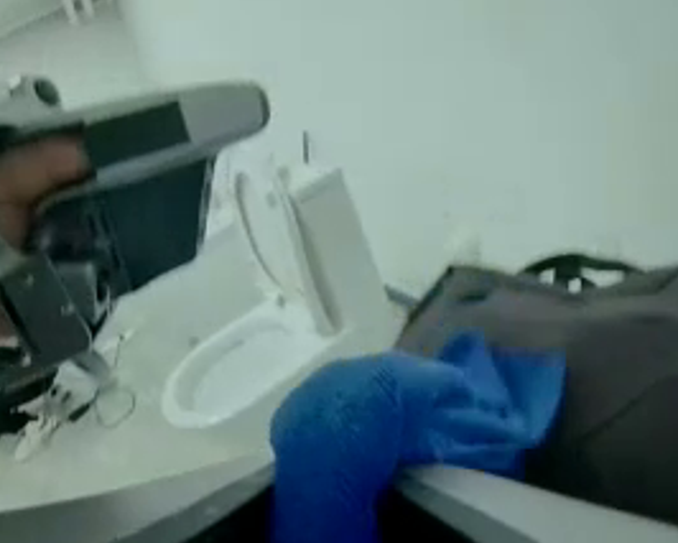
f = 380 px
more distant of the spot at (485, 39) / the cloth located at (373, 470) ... spot at (485, 39)
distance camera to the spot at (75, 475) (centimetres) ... 110
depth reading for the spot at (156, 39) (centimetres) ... 243
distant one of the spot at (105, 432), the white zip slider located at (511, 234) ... Not in view.
